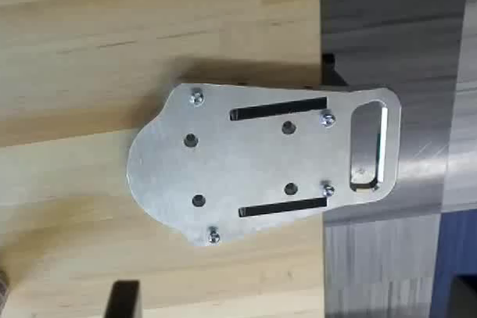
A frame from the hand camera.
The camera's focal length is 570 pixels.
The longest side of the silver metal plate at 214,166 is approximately 287 mm.
